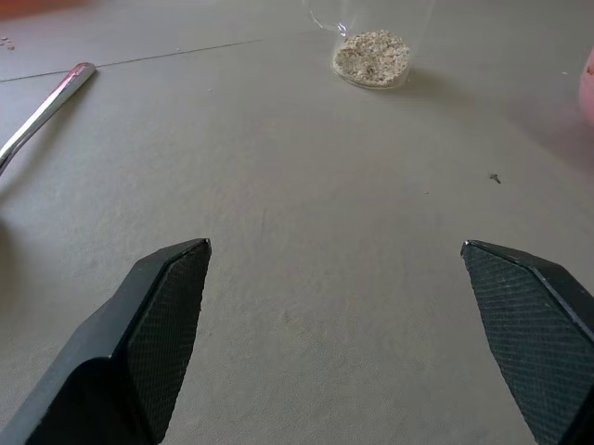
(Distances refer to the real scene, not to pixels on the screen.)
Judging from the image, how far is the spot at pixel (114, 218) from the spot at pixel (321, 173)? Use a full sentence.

A string stretched from the spot at pixel (114, 218) to the spot at pixel (321, 173) would measure 10.9 centimetres.

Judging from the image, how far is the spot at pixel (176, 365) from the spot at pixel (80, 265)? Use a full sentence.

A string stretched from the spot at pixel (176, 365) to the spot at pixel (80, 265) would measure 9.9 centimetres.

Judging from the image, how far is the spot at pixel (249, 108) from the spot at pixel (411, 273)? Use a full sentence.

A string stretched from the spot at pixel (249, 108) to the spot at pixel (411, 273) would measure 14.9 centimetres.

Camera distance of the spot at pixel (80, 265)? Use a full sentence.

The distance from the camera to the spot at pixel (80, 265) is 15.0 centimetres.

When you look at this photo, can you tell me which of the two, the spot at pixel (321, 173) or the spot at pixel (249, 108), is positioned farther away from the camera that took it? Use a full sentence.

Of the spot at pixel (321, 173) and the spot at pixel (249, 108), the one with the larger depth is the spot at pixel (249, 108).

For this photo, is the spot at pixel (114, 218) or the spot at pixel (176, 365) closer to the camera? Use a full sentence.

The nearer to the camera, of the spot at pixel (114, 218) and the spot at pixel (176, 365), is the spot at pixel (176, 365).

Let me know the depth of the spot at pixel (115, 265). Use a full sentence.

In camera coordinates, the spot at pixel (115, 265) has a depth of 15.2 centimetres.

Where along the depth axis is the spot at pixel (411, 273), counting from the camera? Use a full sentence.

The distance from the camera to the spot at pixel (411, 273) is 16.8 centimetres.

